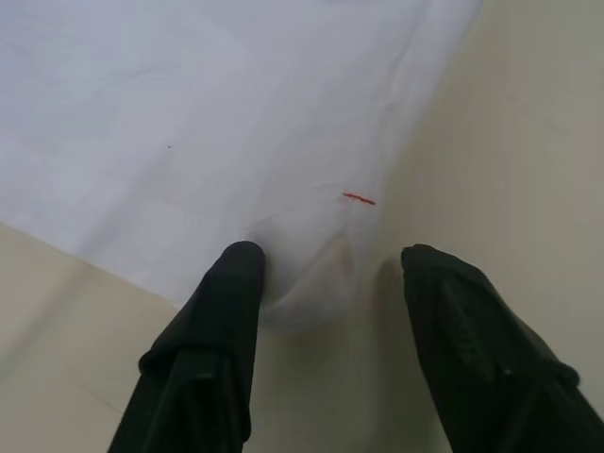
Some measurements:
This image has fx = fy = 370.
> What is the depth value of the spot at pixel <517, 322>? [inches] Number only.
2.6
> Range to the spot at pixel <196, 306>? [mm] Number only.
73
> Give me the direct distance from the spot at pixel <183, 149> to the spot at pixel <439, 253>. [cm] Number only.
8.1
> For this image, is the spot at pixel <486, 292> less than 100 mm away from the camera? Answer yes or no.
Yes.
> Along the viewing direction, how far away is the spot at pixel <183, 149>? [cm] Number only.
11.6
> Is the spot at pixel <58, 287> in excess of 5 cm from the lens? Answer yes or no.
Yes.
